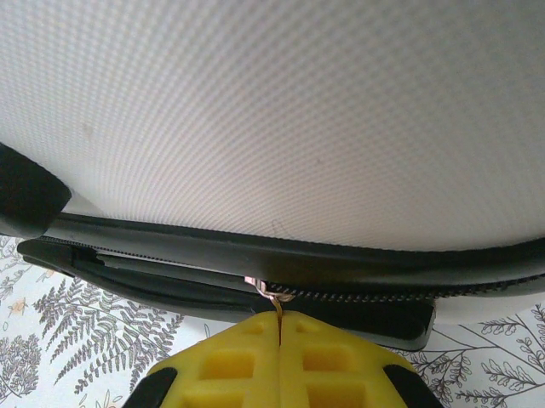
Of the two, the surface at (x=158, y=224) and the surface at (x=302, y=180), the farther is the surface at (x=158, y=224).
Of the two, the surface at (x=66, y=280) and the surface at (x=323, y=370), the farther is the surface at (x=66, y=280).
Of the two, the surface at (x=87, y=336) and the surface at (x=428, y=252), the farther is the surface at (x=87, y=336).
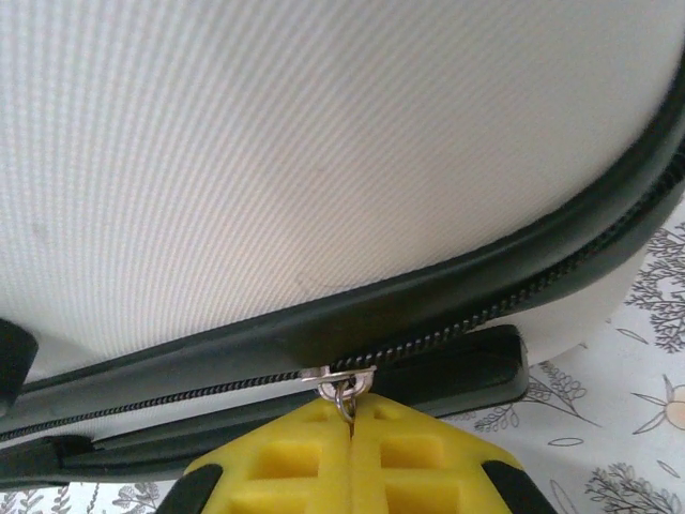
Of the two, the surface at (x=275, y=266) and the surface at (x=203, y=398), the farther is the surface at (x=203, y=398).
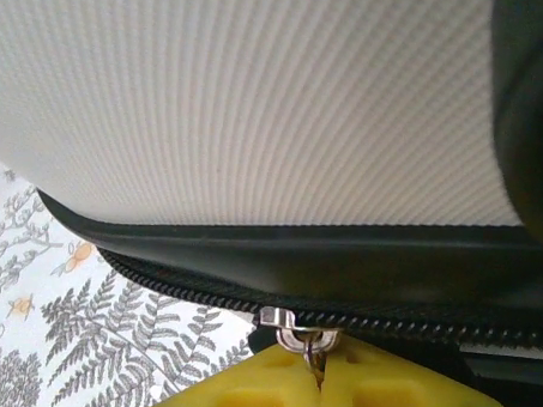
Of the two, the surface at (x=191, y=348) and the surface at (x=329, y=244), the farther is the surface at (x=191, y=348).
